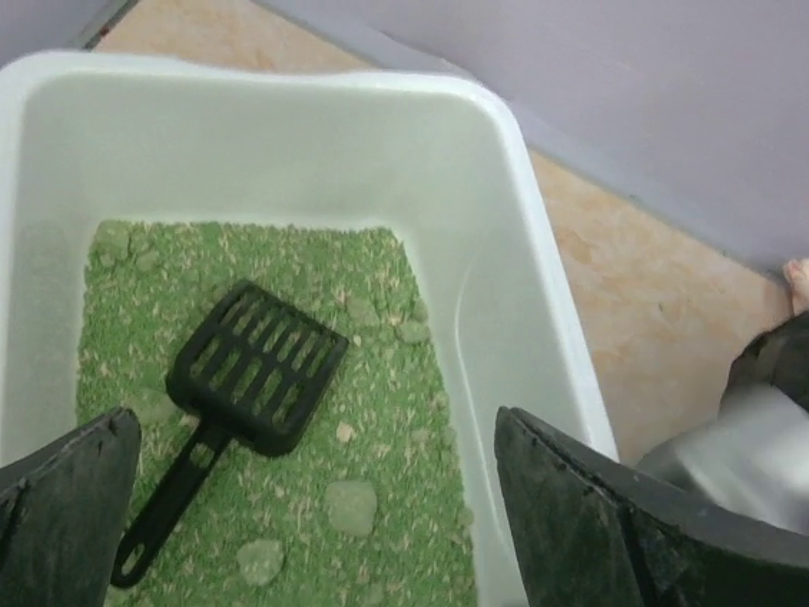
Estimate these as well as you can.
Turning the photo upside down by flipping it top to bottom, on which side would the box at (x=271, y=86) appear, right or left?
left

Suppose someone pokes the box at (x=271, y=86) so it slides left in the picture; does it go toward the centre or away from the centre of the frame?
away from the centre

